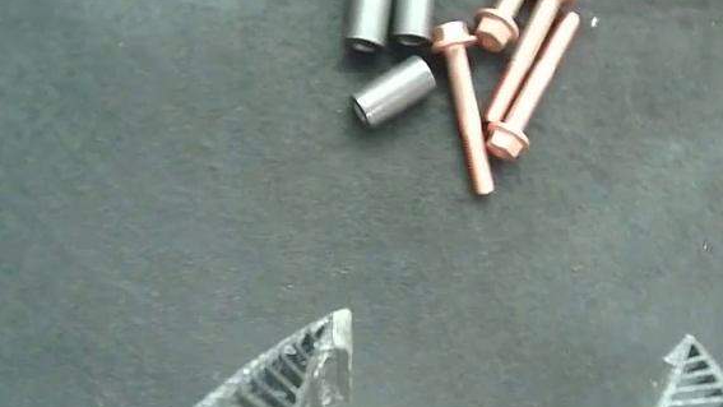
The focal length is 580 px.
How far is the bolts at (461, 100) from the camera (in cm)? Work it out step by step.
True span ~ 7.3 cm
Edges: (451, 21), (472, 187)
Span in pixels = sqrt((472 - 451)**2 + (187 - 21)**2) = 167 px
Depth = focal length * true span / span in pixels = 580 * 7.3 / 167 = 25.4 cm
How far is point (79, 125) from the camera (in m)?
0.241
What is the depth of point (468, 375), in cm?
27.4
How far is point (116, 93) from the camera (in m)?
0.243
